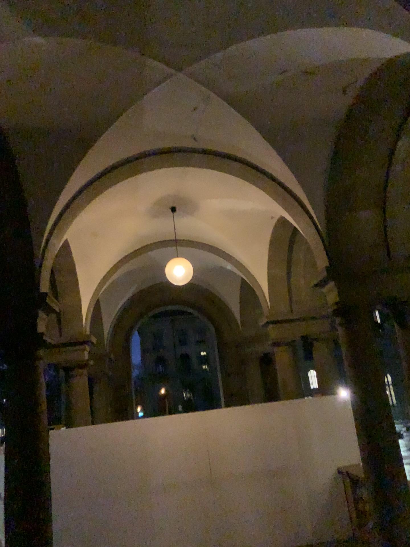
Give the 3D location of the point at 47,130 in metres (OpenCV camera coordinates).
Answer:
(-1.48, -1.29, 4.28)

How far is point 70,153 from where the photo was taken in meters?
4.69

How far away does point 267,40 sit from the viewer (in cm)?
371

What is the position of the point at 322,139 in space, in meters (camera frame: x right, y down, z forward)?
(1.26, -1.37, 4.85)

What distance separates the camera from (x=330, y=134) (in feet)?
15.6

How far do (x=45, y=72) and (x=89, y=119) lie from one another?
81 centimetres

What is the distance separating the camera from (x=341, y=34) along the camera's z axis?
3.46 meters

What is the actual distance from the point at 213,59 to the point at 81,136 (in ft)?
5.08

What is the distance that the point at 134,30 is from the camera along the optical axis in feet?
11.4

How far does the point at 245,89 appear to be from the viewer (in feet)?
14.2

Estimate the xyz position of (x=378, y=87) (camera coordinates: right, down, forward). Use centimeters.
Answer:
(157, -162, 411)

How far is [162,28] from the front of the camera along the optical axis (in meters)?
3.56

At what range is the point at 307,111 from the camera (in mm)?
4516

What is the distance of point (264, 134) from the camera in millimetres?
4988
